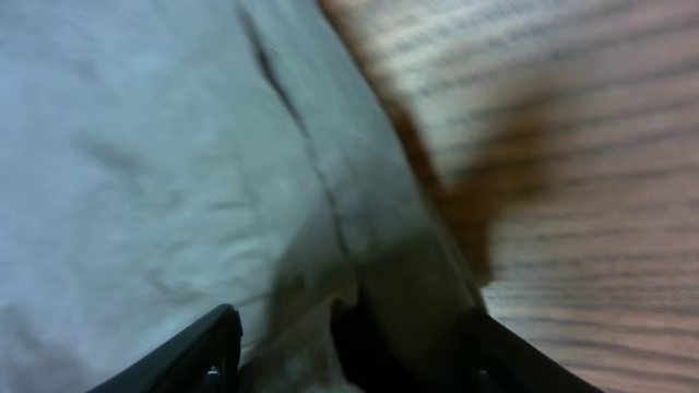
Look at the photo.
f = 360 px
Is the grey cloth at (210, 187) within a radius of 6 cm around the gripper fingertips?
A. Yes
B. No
B
